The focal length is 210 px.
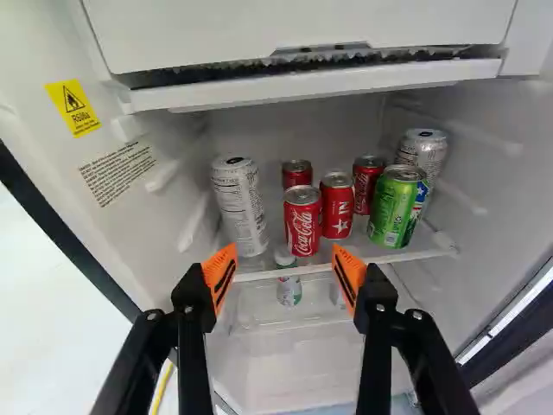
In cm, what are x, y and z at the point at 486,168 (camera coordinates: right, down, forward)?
(25.4, -6.1, 25.6)

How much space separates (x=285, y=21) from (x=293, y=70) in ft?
0.124

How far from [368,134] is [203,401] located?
1.758ft

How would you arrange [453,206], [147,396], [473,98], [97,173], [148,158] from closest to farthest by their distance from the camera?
1. [147,396]
2. [97,173]
3. [148,158]
4. [473,98]
5. [453,206]

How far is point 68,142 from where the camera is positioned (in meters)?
0.129

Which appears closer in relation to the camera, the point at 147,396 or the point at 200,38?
the point at 147,396

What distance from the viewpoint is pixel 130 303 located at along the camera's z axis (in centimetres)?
19.0

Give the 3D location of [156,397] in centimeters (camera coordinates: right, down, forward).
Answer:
(-32.3, 45.5, 50.8)

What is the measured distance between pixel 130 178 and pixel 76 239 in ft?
0.210

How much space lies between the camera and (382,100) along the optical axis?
1.465ft

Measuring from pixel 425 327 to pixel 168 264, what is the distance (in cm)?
23.7

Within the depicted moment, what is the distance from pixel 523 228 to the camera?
8.92 inches

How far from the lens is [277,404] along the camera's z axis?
474 mm

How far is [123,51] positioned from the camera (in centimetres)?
14.8

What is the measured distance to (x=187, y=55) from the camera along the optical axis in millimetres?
155

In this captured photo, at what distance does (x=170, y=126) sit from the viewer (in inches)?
10.21

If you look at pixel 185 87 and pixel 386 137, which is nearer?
pixel 185 87
